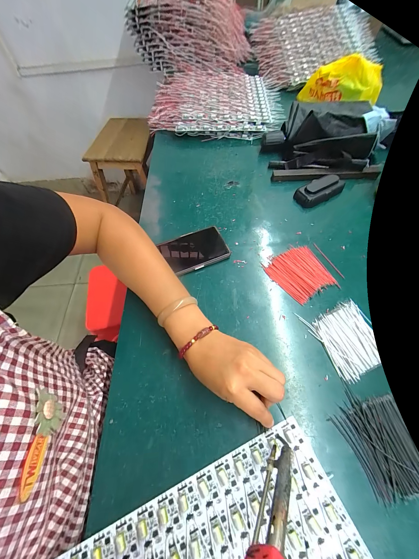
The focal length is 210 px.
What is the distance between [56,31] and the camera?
2.943ft

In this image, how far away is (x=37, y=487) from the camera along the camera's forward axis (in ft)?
0.56

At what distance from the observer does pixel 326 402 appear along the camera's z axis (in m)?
0.27

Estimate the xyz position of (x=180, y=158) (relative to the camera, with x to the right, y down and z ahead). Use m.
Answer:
(-0.080, -0.330, 0.580)

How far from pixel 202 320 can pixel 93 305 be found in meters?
0.66

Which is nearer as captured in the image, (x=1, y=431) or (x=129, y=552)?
(x=1, y=431)

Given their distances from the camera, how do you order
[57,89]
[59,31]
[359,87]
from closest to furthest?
[359,87] → [59,31] → [57,89]

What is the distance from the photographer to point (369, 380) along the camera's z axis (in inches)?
11.14

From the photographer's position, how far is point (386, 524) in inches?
8.58

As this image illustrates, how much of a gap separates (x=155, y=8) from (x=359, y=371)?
3.561 ft

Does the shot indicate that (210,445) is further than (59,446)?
Yes

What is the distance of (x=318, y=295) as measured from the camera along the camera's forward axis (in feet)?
1.13

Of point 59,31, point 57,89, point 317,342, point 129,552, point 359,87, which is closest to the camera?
point 129,552

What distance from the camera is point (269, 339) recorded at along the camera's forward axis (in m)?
0.32

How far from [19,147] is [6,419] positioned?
5.620 ft

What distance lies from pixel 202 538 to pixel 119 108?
1510mm

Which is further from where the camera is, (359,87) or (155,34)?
(155,34)

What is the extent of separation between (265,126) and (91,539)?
0.80 metres

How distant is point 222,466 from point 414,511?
0.20 metres

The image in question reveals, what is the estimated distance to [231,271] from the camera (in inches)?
14.74

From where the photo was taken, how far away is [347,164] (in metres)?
0.46

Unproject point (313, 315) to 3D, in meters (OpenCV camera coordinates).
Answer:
(0.161, 0.056, 0.330)

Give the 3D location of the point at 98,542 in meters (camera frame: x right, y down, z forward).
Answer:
(-0.112, 0.264, 0.214)
